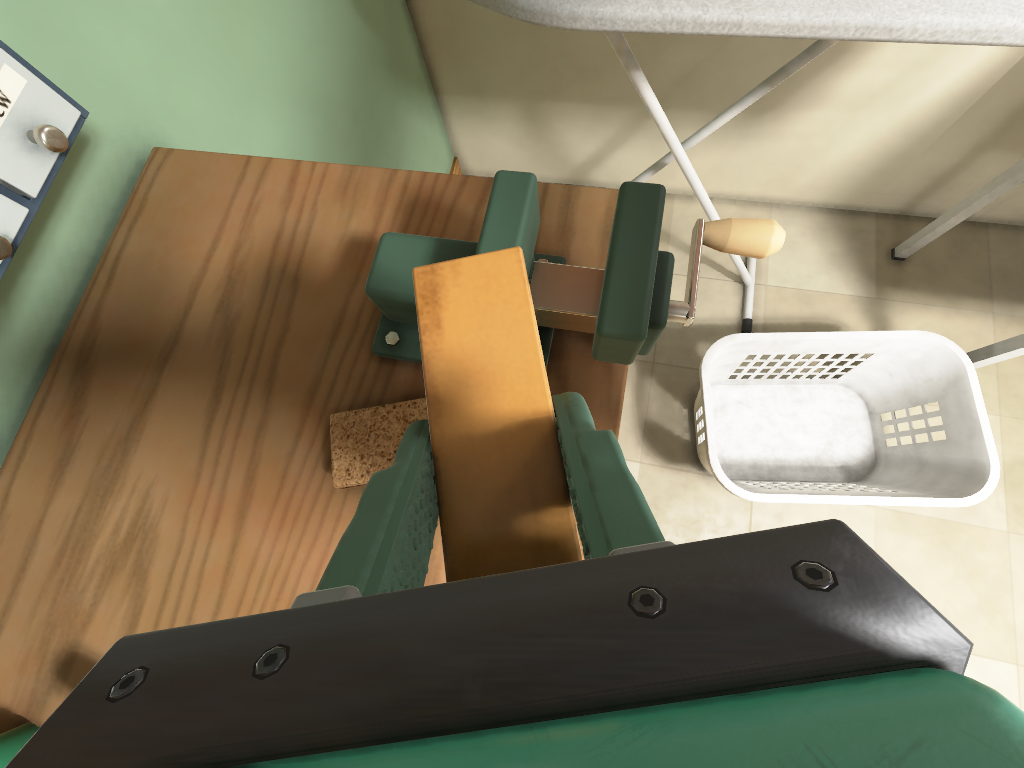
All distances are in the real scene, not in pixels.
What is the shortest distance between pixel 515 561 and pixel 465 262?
9.9 cm

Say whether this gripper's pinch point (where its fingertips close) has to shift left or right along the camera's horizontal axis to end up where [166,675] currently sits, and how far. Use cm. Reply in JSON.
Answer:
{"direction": "left", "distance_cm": 4.3}

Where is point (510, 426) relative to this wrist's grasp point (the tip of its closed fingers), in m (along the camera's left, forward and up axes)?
(-0.004, -0.019, 0.003)

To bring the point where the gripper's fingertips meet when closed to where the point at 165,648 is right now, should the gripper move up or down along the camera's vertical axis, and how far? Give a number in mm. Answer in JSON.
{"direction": "down", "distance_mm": 22}

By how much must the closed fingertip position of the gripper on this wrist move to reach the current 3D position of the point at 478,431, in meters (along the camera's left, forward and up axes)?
(0.006, -0.019, 0.002)

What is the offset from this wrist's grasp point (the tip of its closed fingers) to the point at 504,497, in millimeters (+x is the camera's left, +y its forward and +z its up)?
(-2, -25, -17)

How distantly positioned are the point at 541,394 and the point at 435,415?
0.034 m

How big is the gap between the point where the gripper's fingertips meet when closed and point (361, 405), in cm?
27.4

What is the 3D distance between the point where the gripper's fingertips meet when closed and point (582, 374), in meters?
0.235

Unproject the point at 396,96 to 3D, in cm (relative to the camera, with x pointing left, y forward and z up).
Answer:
(28.3, 104.6, 70.4)

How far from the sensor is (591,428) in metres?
0.121

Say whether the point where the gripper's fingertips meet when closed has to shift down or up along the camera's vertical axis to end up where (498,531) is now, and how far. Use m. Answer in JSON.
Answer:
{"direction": "down", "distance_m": 0.026}

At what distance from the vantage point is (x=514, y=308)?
143mm

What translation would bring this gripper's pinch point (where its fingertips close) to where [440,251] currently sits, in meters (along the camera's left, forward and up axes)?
(0.052, 0.185, 0.121)

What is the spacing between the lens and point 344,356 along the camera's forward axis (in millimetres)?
406

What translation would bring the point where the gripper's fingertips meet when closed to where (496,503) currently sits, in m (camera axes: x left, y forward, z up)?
(0.000, -0.025, -0.019)

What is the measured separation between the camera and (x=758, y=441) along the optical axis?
1205 mm

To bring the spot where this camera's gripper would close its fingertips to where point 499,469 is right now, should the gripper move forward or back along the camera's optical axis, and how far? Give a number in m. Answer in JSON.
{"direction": "back", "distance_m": 0.022}

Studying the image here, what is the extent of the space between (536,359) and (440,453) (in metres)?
0.042

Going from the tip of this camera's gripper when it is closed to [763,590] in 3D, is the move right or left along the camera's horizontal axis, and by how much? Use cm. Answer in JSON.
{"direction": "right", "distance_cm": 3.6}
